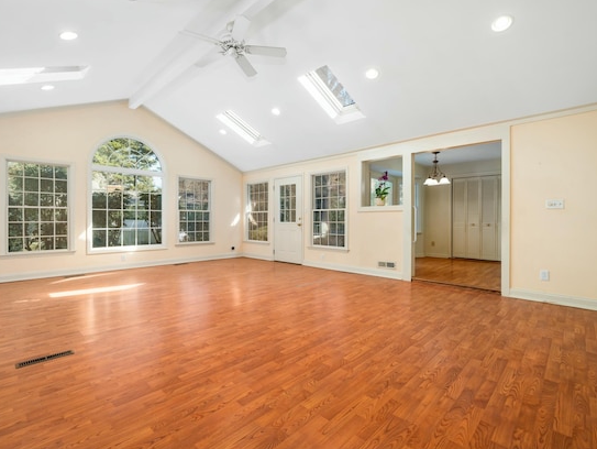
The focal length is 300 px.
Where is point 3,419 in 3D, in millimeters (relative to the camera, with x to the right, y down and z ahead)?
(-1592, 1053, 1523)

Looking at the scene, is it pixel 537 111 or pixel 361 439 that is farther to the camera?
pixel 537 111

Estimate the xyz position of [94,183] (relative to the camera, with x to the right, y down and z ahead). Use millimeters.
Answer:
(-4101, -825, 5752)

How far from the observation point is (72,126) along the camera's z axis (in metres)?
5.42

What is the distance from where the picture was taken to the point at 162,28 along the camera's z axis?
11.2 ft

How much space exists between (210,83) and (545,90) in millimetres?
4726

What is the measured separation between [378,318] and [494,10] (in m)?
3.28

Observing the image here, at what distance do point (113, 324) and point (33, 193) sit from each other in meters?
3.89

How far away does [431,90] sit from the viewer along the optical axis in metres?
4.21

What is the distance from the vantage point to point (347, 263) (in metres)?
6.26

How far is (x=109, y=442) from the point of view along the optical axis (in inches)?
54.9

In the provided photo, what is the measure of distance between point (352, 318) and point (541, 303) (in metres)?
2.68

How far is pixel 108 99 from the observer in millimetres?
5542

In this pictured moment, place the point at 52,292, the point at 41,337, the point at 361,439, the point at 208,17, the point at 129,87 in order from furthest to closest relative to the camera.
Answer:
the point at 129,87 > the point at 52,292 > the point at 208,17 > the point at 41,337 > the point at 361,439

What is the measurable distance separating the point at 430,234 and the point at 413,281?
4.04 m

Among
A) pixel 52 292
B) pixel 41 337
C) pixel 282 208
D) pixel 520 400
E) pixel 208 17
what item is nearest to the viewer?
pixel 520 400

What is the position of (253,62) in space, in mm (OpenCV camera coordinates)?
(-666, -2346, 4318)

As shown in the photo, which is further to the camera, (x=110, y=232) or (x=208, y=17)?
(x=110, y=232)

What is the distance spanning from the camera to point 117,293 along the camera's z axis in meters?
4.21

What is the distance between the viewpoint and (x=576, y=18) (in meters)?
3.02

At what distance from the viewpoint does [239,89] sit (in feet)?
16.8

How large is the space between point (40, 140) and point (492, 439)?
23.2 ft

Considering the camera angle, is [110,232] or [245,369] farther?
[110,232]
